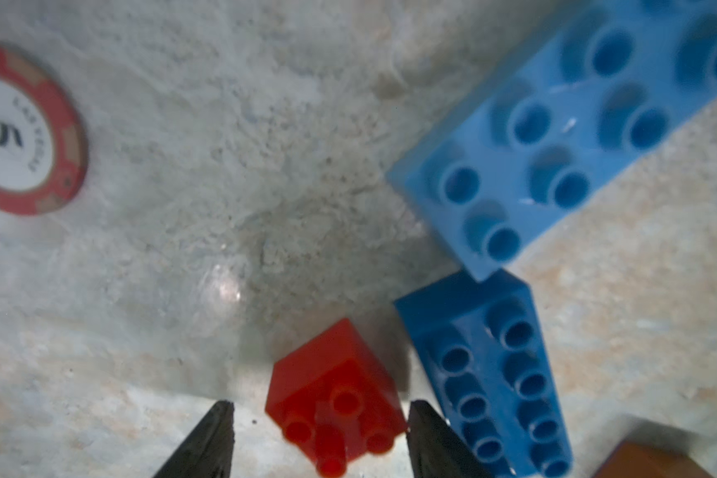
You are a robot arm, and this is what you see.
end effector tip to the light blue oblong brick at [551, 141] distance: 9.4 centimeters.
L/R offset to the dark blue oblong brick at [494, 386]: Right 4.9 centimeters.
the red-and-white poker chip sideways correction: Left 8.3 centimeters.
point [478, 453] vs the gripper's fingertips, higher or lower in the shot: Lower.
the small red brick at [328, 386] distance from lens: 7.7 centimeters.
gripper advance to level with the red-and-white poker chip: 1.8 centimeters.
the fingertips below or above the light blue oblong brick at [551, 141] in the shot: Below.
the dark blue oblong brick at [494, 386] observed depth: 7.9 centimeters.
